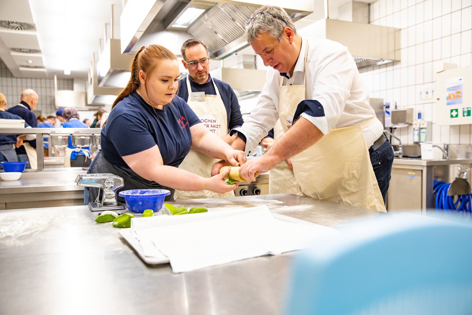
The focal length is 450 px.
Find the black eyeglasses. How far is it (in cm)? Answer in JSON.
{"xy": [260, 18], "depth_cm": 196.9}
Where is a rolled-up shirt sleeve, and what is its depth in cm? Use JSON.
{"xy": [328, 90], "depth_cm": 184.6}
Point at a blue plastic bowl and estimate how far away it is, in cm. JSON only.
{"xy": [144, 199], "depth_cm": 169.7}
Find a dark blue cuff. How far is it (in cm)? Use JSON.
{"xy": [309, 109], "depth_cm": 184.8}
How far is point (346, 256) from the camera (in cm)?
76.1
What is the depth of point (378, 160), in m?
2.115
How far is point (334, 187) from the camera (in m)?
2.032
